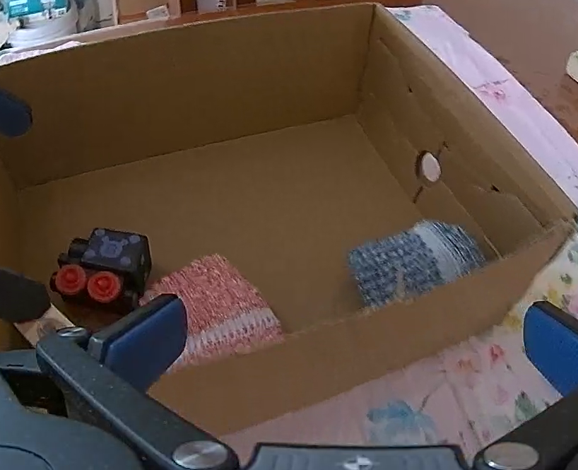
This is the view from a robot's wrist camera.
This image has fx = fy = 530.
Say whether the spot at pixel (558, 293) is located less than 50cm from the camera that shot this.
Yes
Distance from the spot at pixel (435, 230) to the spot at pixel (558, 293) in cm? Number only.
10.9
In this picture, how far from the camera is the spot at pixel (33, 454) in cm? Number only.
5.5
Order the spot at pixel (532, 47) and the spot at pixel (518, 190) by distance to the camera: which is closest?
spot at pixel (518, 190)
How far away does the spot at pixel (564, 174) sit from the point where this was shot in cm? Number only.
40.1
